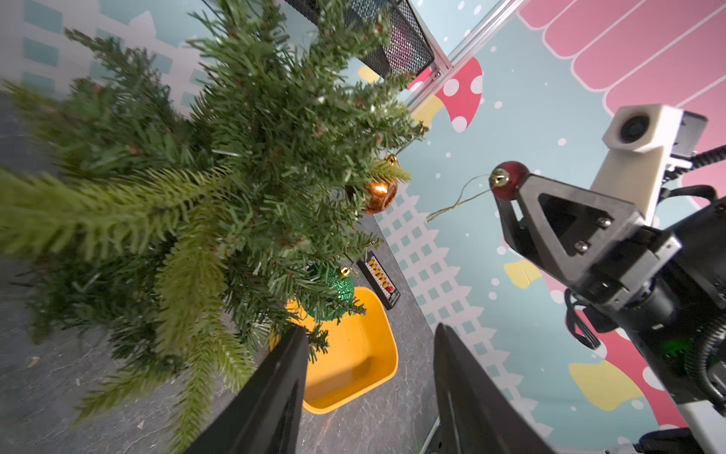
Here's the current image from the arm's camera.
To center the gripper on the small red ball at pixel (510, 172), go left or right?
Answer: Right
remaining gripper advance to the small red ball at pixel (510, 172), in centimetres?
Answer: ~11.5 centimeters
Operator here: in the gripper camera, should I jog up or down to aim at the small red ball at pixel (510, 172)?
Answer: Up
